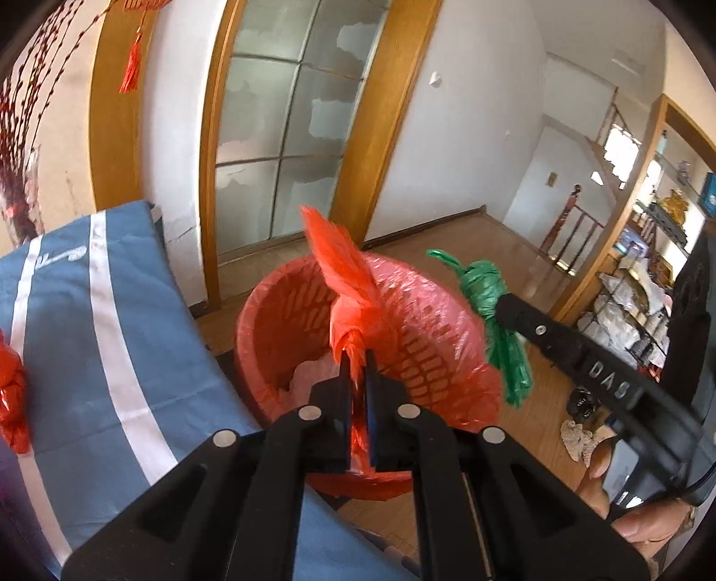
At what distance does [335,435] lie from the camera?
0.236ft

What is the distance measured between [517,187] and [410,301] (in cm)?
531.4

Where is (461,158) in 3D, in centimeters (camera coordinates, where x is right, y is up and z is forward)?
(90.0, 114.7, 204.0)

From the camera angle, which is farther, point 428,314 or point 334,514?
point 428,314

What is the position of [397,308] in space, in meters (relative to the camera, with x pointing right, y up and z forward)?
(0.059, -0.024, 0.397)

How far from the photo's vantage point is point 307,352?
0.423 metres

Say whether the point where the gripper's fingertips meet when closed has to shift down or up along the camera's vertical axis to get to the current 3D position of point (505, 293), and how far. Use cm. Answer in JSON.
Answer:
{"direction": "up", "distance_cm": 3.4}

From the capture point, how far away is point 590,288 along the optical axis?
1.269m

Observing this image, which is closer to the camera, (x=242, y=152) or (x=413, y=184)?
(x=242, y=152)

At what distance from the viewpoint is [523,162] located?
3.795 metres

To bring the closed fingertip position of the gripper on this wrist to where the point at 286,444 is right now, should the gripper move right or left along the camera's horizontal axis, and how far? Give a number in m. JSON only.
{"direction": "left", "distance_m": 0.018}

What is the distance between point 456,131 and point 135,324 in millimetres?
2197

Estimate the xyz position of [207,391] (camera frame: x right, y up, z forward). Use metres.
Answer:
(-0.108, -0.072, 0.169)

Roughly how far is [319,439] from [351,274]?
0.077 meters

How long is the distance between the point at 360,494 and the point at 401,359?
10.28 inches

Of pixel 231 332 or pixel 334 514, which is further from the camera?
pixel 231 332

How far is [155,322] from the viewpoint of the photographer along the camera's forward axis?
0.642 feet

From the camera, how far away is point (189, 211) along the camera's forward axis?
78.4 cm

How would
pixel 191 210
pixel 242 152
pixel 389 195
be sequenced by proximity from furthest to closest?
1. pixel 389 195
2. pixel 242 152
3. pixel 191 210

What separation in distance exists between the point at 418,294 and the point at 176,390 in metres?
0.313

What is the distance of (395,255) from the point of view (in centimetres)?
191.0

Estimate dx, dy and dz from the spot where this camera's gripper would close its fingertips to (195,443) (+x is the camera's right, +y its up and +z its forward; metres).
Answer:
(-0.105, -0.064, 0.007)

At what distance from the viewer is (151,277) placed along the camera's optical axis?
230 mm

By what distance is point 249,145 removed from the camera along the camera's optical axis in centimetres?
106.7

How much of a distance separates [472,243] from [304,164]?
187.5cm

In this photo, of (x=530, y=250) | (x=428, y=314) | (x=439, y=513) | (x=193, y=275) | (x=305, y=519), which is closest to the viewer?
(x=439, y=513)

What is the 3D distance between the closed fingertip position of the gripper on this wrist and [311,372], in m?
0.265
